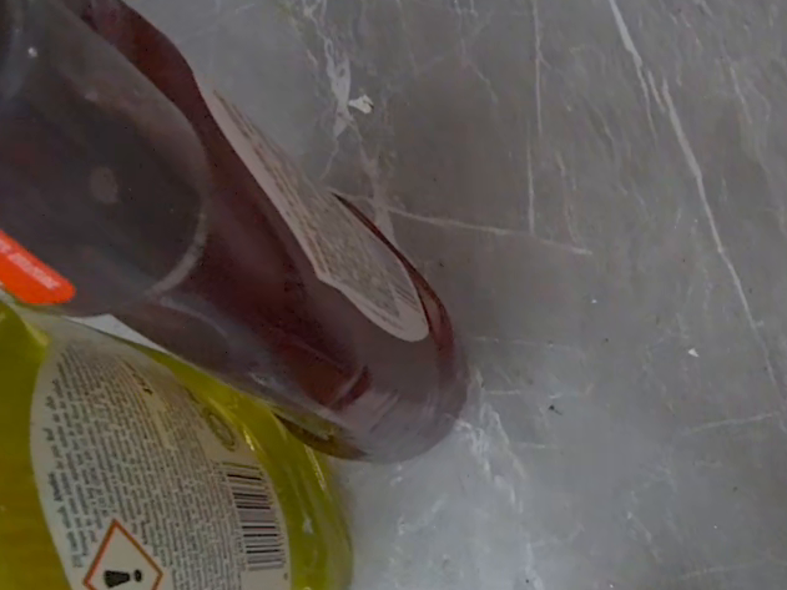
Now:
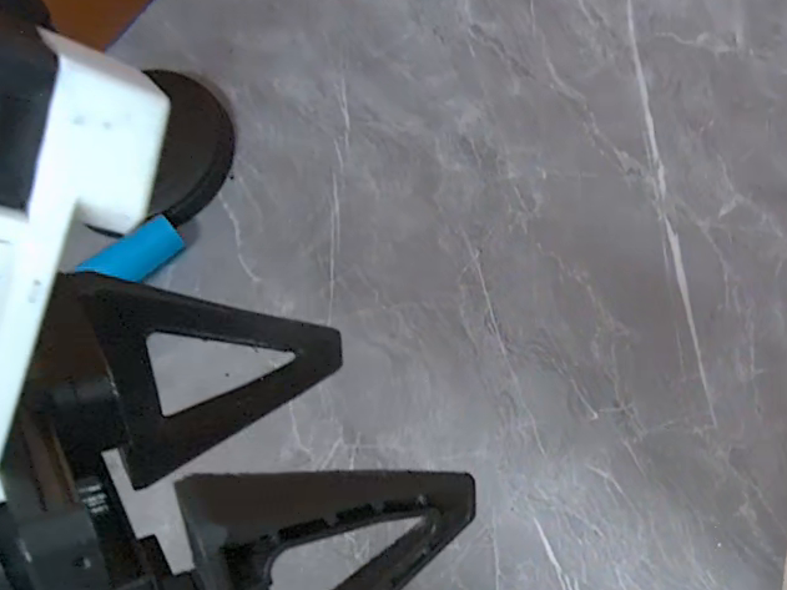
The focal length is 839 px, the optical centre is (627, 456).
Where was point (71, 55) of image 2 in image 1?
out of view
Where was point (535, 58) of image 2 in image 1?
out of view
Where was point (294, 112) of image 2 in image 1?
out of view
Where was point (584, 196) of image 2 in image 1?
out of view
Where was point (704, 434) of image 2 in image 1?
out of view
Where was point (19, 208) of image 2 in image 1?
out of view
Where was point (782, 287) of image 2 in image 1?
out of view
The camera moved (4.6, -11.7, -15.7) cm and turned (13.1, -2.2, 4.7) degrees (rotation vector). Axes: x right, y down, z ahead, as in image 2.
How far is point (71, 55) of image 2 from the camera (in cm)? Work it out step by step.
In image 1: out of view, so can't triangulate
Depth ~ 16.6 cm
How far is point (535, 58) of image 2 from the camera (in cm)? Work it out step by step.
In image 1: out of view, so can't triangulate
Depth ~ 57.5 cm
